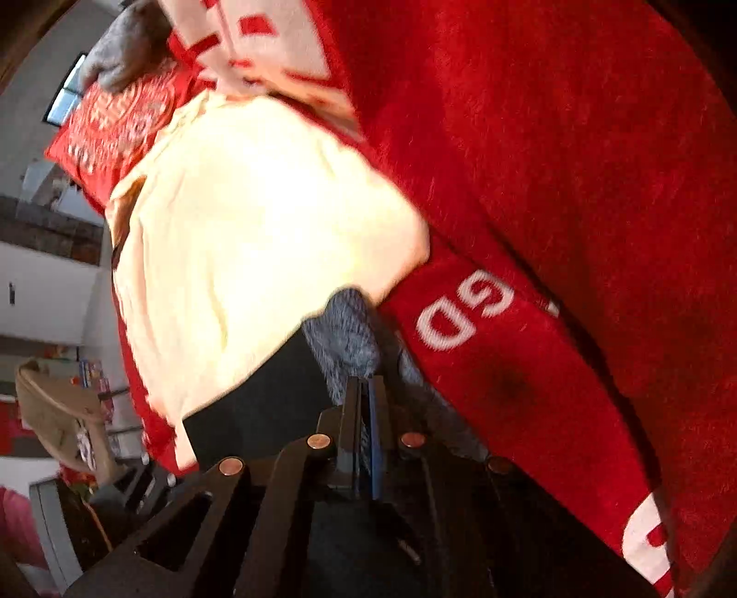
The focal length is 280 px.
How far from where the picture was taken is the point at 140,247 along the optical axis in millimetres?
309

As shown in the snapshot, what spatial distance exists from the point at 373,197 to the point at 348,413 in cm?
16.1

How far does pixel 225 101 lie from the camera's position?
0.29m

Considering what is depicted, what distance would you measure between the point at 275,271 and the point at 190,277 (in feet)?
0.37

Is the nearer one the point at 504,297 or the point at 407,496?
the point at 407,496

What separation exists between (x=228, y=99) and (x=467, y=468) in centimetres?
46.5

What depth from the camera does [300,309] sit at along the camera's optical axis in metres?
0.20

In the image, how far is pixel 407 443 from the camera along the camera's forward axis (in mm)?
78

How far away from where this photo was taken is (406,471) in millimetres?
72

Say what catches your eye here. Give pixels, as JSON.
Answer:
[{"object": "red blanket", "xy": [530, 138]}]

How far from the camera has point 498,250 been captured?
14.9 centimetres

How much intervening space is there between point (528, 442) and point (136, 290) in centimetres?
44.6

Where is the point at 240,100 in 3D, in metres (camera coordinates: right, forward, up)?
(-0.163, 0.276, 0.287)

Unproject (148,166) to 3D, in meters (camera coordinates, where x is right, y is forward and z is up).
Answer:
(-0.365, 0.335, 0.251)

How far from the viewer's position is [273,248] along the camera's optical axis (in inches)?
8.64

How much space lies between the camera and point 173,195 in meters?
0.29

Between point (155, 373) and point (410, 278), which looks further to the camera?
point (155, 373)
